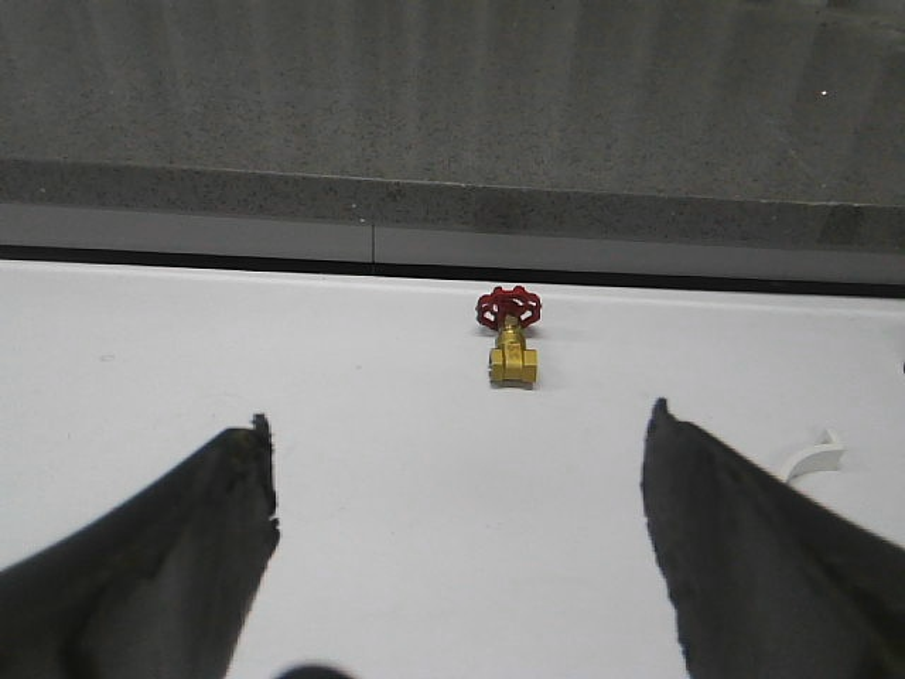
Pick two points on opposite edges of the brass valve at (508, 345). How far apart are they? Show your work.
Real span ≈ 7.2 cm
Opposite edges: (508, 290), (508, 381)
Span in the image = 381 - 290 = 91 px
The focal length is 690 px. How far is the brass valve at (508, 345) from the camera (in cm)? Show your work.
Distance from the camera = focal length · real span / span in the image = 690 · 7.2 / 91 = 54.6 cm
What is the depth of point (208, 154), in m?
0.568
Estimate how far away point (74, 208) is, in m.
0.580
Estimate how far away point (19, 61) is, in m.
0.709
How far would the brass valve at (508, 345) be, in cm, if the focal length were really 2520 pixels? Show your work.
Distance from the camera = focal length · real span / span in the image = 2520 · 7.2 / 91 = 199.4 cm
